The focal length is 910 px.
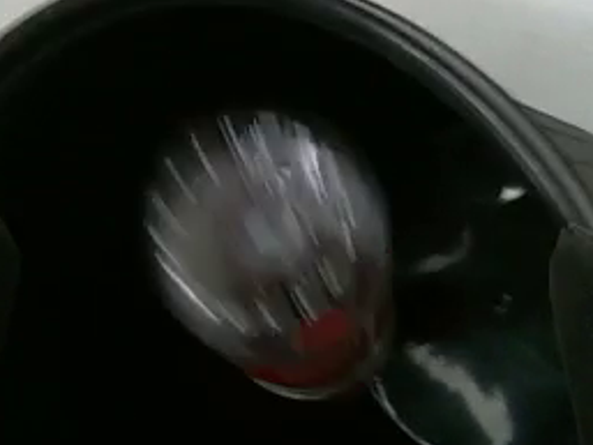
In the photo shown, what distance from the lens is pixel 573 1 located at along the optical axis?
423 millimetres

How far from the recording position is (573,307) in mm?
137

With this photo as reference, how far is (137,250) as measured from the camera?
1.133ft

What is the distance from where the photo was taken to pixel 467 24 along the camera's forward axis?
451 millimetres
